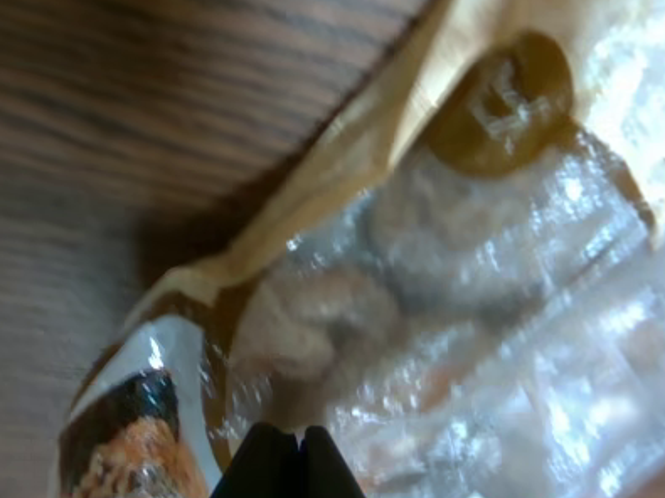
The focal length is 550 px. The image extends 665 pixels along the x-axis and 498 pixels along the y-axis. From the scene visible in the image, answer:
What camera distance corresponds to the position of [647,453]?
0.586 ft

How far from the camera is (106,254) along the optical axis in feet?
0.37

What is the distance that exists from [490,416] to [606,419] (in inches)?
1.73

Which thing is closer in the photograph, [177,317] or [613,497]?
[177,317]

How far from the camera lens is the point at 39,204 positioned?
10.4 centimetres

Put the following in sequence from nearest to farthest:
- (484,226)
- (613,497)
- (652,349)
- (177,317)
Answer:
(177,317) < (484,226) < (652,349) < (613,497)

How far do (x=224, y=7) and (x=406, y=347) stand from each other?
0.255 feet

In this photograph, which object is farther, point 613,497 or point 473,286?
point 613,497

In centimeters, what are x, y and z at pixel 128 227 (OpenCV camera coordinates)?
(-4.2, -0.4, 11.0)

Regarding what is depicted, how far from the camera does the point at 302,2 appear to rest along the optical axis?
9.7 centimetres

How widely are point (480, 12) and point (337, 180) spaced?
3.9 centimetres

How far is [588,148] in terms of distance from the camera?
118 mm

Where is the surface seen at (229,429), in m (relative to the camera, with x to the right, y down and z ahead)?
(-0.019, 0.034, 0.101)

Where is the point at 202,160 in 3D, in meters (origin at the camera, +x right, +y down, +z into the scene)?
(-0.026, -0.017, 0.107)

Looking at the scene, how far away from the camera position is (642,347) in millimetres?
152

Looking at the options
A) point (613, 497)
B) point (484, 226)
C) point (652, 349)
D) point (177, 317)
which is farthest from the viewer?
point (613, 497)

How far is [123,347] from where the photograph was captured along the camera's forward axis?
90 millimetres

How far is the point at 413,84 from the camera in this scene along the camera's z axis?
0.328 ft

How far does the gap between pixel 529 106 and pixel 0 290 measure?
114mm

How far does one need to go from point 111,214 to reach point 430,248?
0.216ft

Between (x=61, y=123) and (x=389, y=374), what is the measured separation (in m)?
0.08

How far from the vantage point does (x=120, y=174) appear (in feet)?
0.34

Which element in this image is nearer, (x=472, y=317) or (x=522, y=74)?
(x=522, y=74)
